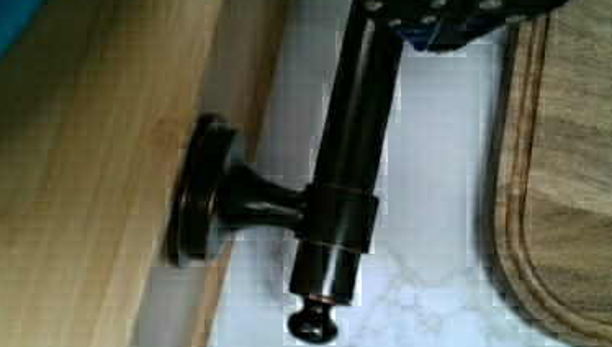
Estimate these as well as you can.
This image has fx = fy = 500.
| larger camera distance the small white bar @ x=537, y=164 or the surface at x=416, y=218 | not in frame |
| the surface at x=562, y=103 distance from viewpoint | 247 millimeters |
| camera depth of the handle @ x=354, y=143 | 155 millimeters |
